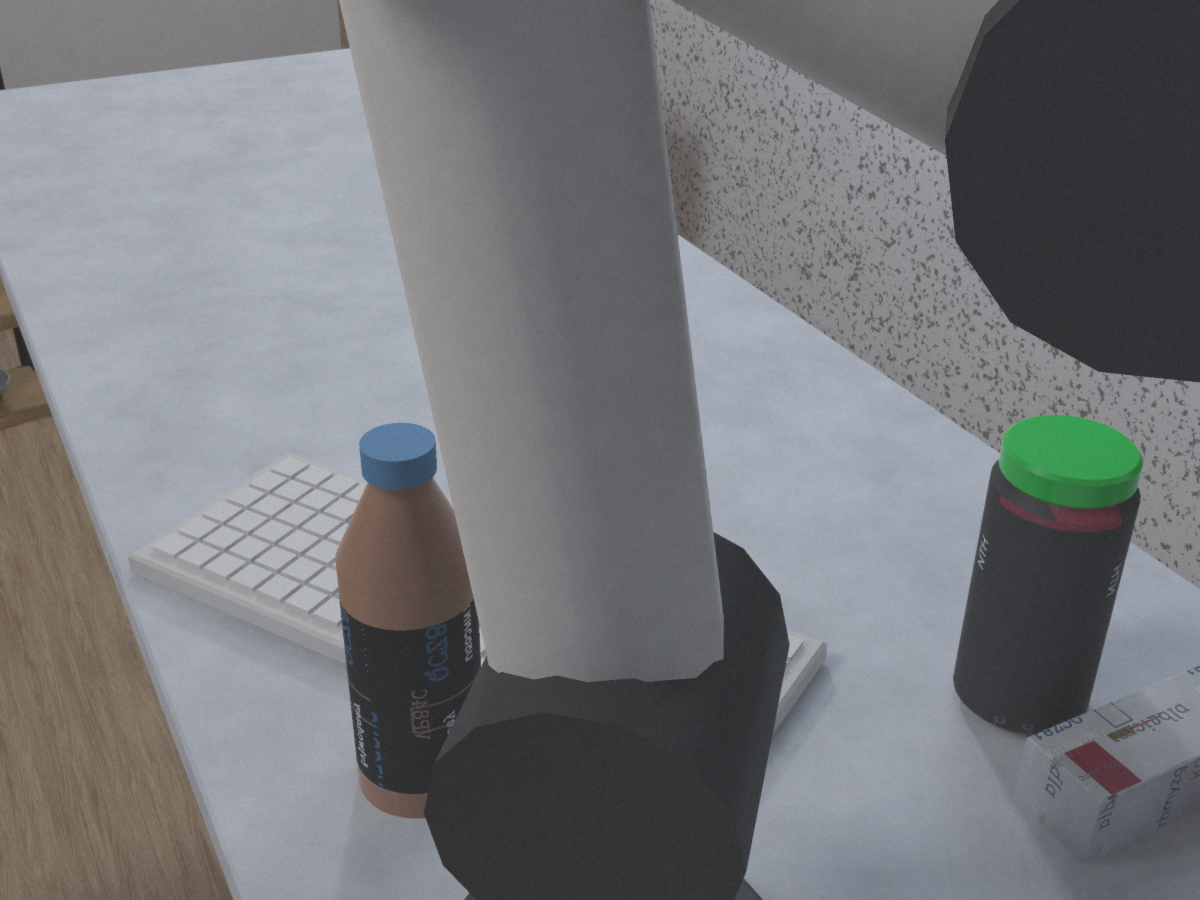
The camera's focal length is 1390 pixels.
Operator: From this vantage point, how far off is the jar @ (1046,571)?
Robot: 0.610m.
Operator: Please report the distance between the lens and the spot at pixel (474,464).
Robot: 0.375m.
Operator: Depth of the bottle @ (404,618) from the viewer?
Robot: 0.557m.
Operator: The spot at pixel (821,38) is how far from the camera?
Robot: 0.299m.
Operator: How far back from the lens is the spot at pixel (275,813)?
Robot: 0.616m.
Operator: Report the point-to-point distance between the jar @ (1046,571) and the bottle @ (404,618).
Robot: 0.281m.
Operator: How much farther away does the spot at pixel (312,479) sit than the spot at pixel (937,64)?
Robot: 0.531m.
